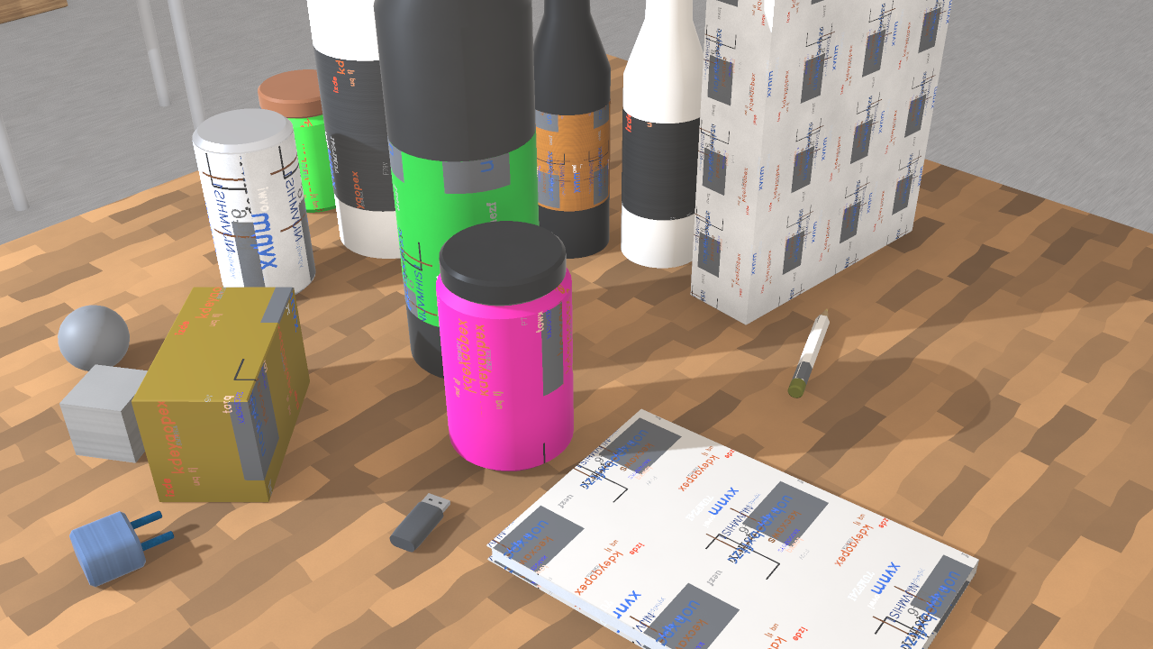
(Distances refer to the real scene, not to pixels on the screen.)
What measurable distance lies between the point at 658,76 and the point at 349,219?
0.26m

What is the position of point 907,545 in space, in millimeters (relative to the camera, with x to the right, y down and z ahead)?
(172, 115, 602)

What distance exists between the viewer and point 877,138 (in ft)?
2.64

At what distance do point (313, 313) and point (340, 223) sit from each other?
9.9 cm

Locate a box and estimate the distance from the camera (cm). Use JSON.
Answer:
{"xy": [223, 396], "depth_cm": 61.2}

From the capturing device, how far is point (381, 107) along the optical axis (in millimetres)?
803

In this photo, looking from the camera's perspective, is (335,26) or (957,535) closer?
(957,535)

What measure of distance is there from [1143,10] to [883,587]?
10.586ft

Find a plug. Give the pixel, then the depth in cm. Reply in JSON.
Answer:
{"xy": [419, 523], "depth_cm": 62.3}

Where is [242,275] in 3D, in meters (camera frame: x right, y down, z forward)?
(-0.231, -0.034, 0.805)

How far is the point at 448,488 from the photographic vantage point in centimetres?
65.8

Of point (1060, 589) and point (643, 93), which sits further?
point (643, 93)

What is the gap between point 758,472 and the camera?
0.65 meters

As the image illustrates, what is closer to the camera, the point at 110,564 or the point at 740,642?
the point at 740,642

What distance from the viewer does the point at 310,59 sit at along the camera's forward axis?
9.923 ft

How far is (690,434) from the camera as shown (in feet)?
2.23

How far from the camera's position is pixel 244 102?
2794 mm

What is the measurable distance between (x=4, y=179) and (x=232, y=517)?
2132 millimetres

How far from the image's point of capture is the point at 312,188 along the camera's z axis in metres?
0.91
